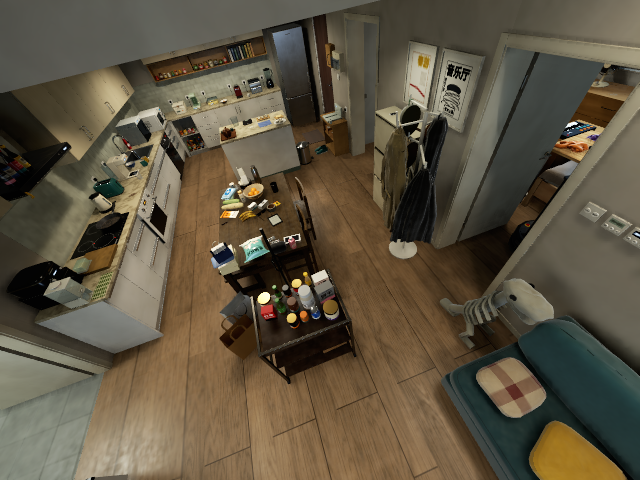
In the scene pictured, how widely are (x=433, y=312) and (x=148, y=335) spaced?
10.140ft

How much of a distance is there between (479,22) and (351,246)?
2.31 m

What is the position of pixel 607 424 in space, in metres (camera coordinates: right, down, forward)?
(1.600, 1.027, 1.325)

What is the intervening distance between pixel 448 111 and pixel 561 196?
3.627ft

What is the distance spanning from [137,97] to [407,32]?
5.69m

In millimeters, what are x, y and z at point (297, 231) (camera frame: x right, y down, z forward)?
(-232, -88, 2458)

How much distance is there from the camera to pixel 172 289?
3157 mm

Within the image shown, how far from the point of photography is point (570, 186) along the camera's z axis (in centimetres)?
139.2

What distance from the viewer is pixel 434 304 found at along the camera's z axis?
8.213 feet

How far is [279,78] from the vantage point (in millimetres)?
5504

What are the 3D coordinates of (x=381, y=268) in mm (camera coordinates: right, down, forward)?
(747, 346, 2891)

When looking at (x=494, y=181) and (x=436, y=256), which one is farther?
(x=436, y=256)

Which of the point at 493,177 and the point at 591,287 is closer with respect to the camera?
the point at 591,287

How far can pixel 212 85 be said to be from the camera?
539.5cm

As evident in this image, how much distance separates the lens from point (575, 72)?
5.766 ft

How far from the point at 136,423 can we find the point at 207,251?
6.648 feet

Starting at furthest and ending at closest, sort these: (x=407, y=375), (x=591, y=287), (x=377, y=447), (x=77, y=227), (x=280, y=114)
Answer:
(x=280, y=114), (x=77, y=227), (x=407, y=375), (x=377, y=447), (x=591, y=287)

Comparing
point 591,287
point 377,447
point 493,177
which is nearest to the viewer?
point 591,287

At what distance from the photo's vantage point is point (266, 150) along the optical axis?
13.727 ft

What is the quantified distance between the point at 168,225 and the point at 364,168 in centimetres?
337.9

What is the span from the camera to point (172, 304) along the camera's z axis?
9.839ft

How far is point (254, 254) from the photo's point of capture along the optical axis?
2215 mm
